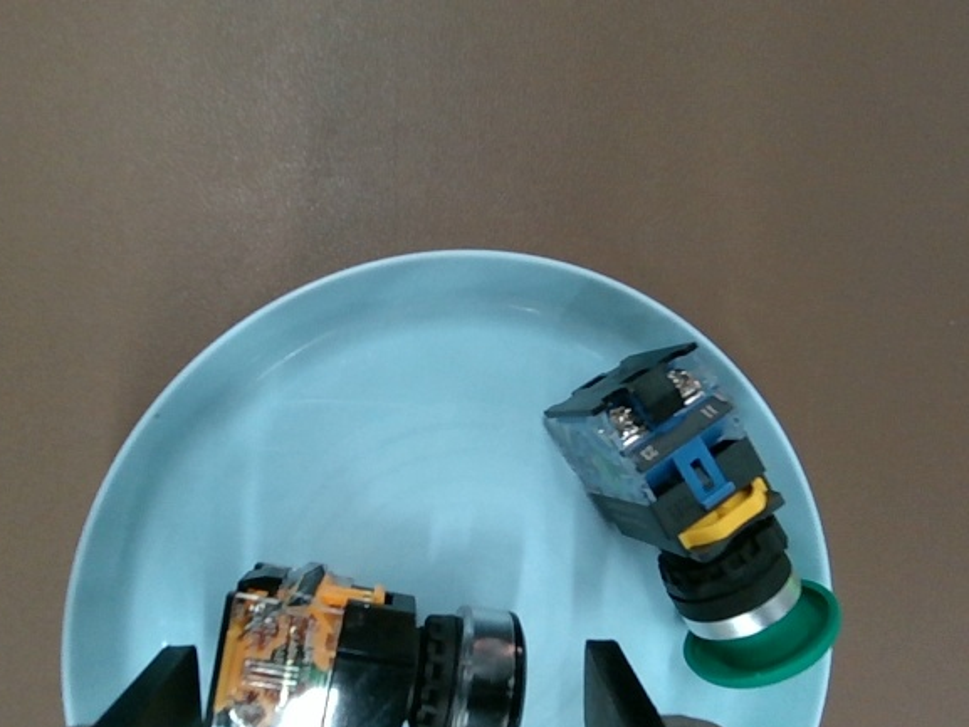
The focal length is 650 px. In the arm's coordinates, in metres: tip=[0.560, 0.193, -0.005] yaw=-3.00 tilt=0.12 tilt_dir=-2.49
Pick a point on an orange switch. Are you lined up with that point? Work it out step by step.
Orange switch: pixel (373, 685)
Where the gripper would land: (396, 656)
Error right in the image ≈ -0.005 m
Error up in the image ≈ 0.006 m (measured parallel to the ground, though from here the point appears below the landing spot)
Image right, in the arm's axes = (cos(yaw), sin(yaw)) = (cos(-3.00), sin(-3.00)) = (-0.990, -0.141)
Image up, in the arm's axes = (-sin(yaw), cos(yaw)) = (0.141, -0.990)
Move = error right × image right + error up × image up = -0.005 × (-0.990, -0.141) + 0.006 × (0.141, -0.990) = (0.006, -0.005) m
Goal = tip + move = (0.560, 0.193) + (0.006, -0.005) = (0.566, 0.188) m
Length of the move = √(0.006² + (-0.005)²) = 0.008 m
Lined up (within 0.02 m)? 0.008 < 0.02, so yes
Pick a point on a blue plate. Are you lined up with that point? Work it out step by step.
Blue plate: pixel (398, 336)
Where the gripper would land: (396, 656)
Error right in the image ≈ 0.004 m
Error up in the image ≈ 0.081 m
Image right, in the arm's axes = (cos(yaw), sin(yaw)) = (cos(-3.00), sin(-3.00)) = (-0.990, -0.141)
Image up, in the arm's axes = (-sin(yaw), cos(yaw)) = (0.141, -0.990)
Move = error right × image right + error up × image up = 0.004 × (-0.990, -0.141) + 0.081 × (0.141, -0.990) = (0.007, -0.081) m
Goal = tip + move = (0.560, 0.193) + (0.007, -0.081) = (0.567, 0.112) m
Length of the move = √(0.007² + (-0.081)²) = 0.081 m
Lined up (within 0.02 m)? 0.081 ≥ 0.02, so no
